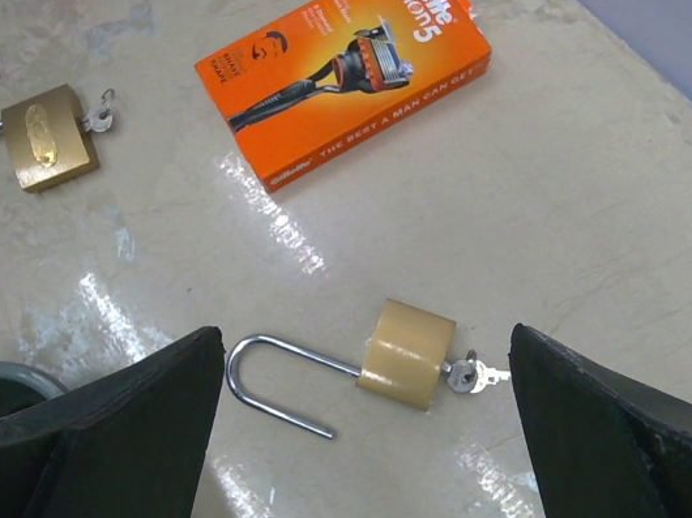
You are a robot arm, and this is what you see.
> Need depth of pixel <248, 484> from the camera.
30.9 centimeters
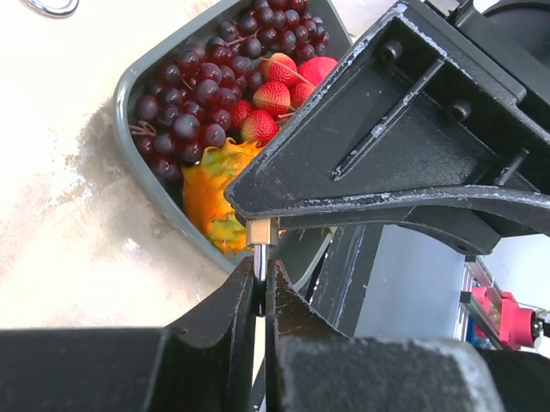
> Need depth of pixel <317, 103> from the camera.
11.8 centimeters
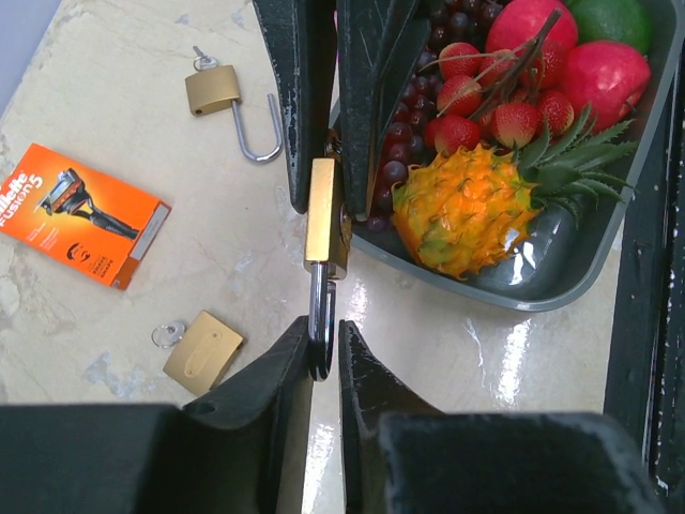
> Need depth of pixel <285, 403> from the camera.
8.4 centimeters
